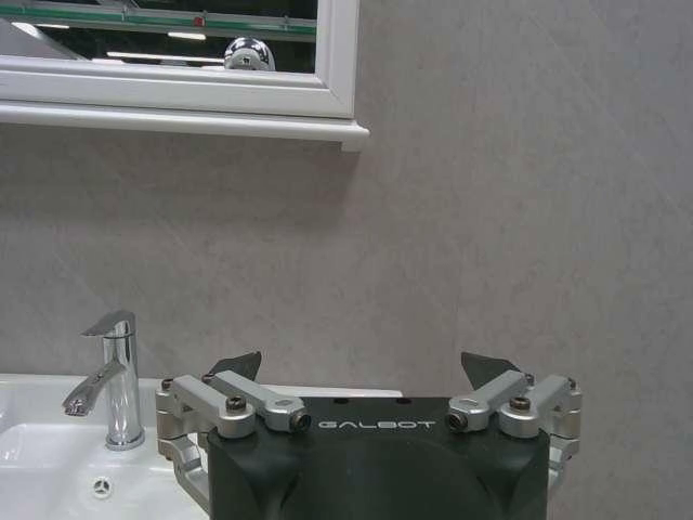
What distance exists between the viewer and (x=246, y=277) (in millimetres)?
634

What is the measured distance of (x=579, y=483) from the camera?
0.69 meters

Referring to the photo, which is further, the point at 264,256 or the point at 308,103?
the point at 264,256

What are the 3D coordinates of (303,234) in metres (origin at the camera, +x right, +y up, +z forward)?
(-0.056, 0.040, 0.627)

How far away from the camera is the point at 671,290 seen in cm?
65.1

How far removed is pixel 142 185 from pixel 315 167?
10.01 inches

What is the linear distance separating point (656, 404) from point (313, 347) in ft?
1.85

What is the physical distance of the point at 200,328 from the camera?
643mm

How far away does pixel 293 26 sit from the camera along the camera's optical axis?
0.52 metres

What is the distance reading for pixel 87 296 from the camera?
0.63 metres

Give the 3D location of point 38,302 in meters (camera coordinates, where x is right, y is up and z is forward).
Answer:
(-0.459, -0.062, 0.632)

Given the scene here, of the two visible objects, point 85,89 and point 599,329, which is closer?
point 85,89

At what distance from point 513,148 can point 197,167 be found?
463 millimetres

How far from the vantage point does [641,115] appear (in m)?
0.61

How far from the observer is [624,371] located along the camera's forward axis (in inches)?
26.26

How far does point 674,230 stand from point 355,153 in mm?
501

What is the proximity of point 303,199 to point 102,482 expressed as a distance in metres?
0.46

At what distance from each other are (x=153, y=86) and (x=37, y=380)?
47.3 centimetres

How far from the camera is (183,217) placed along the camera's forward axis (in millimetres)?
620

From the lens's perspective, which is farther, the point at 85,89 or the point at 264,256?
the point at 264,256

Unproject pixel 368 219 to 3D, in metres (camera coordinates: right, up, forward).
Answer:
(0.040, 0.063, 0.626)
